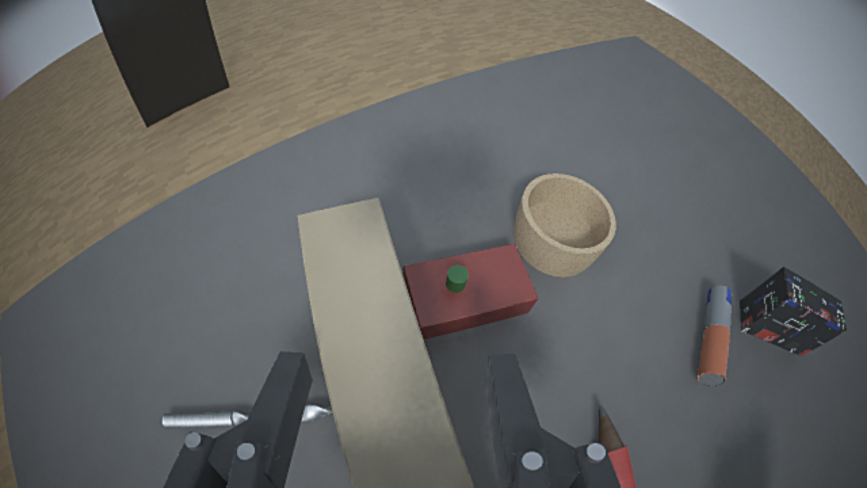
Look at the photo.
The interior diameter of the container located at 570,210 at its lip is 5.1 cm.
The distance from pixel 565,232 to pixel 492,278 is 6.8 cm.
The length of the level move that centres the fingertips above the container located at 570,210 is 13.8 cm.
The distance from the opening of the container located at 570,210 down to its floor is 2.3 cm.
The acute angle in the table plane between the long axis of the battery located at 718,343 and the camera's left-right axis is 61 deg.
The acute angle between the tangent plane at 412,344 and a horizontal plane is 0 deg.
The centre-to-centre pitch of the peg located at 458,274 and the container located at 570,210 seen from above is 8.0 cm.
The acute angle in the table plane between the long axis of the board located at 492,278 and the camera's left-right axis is 15 deg.
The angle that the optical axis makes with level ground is 56 deg.
